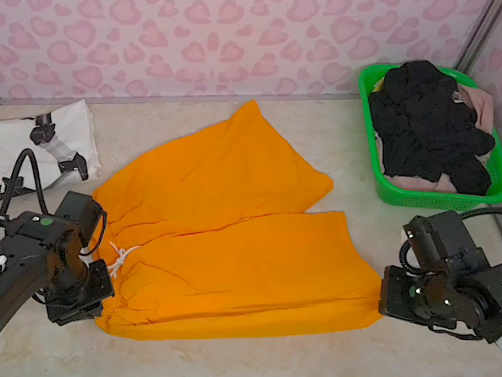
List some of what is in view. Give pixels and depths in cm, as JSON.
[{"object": "pink beige garment", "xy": [482, 103], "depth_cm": 105.5}, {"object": "black garment in basket", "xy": [426, 133], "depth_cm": 102.0}]
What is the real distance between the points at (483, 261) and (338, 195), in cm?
49.7
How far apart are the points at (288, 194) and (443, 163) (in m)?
0.318
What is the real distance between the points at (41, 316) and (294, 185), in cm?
56.6
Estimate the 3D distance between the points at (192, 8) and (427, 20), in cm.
52.7
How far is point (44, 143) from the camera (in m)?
1.118
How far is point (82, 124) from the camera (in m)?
1.145
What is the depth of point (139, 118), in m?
1.197
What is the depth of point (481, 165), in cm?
100.3
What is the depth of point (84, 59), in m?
1.177
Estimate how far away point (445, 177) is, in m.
1.004
